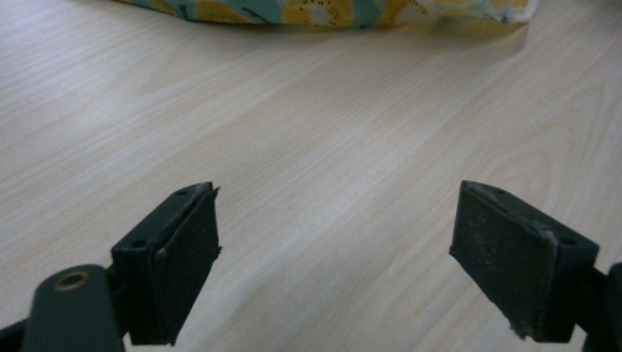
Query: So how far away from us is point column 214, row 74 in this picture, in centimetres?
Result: approx. 19.5 centimetres
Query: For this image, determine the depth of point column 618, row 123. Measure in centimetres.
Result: approx. 19.3 centimetres
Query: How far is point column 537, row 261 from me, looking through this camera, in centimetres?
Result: approx. 6.6 centimetres
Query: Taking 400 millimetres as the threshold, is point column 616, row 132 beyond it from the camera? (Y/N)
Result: N
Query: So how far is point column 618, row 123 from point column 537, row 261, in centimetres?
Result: approx. 19.7 centimetres
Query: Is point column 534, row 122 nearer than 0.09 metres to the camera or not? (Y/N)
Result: N
